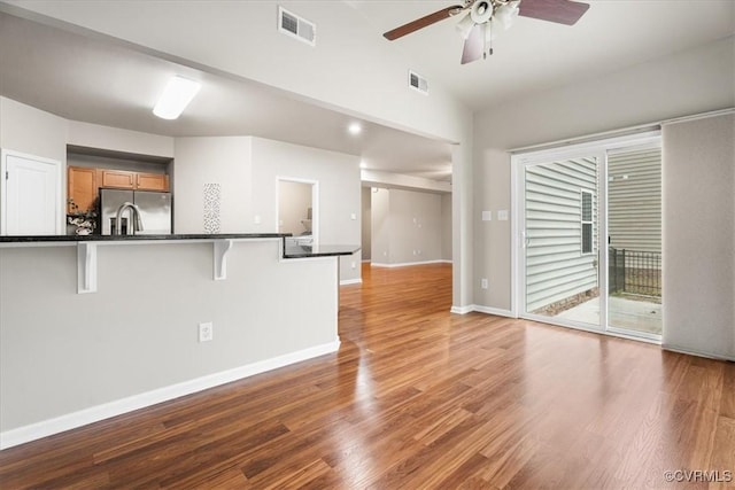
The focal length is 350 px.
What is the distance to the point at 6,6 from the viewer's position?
1.76m

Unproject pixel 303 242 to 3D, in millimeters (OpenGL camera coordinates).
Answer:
(-1258, 45, -6980)

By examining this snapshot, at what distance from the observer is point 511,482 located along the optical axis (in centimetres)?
153

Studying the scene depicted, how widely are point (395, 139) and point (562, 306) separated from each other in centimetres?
337

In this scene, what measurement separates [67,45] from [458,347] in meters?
4.17

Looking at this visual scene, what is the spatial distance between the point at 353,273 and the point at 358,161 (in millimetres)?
2318

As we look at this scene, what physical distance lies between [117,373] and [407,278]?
639cm

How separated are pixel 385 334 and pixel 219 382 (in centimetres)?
175

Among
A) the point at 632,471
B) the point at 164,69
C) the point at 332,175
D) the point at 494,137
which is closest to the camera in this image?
the point at 632,471

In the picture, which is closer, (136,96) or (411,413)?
(411,413)

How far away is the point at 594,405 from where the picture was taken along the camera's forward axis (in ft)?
7.22

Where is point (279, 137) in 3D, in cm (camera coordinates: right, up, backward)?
(-144, 177, -581)

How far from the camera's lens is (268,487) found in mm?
1515

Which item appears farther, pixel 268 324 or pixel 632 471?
pixel 268 324

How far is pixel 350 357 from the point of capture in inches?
121

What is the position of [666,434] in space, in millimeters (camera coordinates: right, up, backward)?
(1587, -1005, -1877)

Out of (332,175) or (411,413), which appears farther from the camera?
(332,175)

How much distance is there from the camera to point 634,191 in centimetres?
358

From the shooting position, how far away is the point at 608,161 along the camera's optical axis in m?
3.72

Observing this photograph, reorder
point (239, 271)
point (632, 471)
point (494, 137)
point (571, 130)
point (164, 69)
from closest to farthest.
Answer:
1. point (632, 471)
2. point (239, 271)
3. point (164, 69)
4. point (571, 130)
5. point (494, 137)

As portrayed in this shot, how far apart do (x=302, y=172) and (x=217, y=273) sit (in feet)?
13.6

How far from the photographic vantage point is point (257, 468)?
164 cm

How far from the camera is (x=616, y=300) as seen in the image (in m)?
3.73
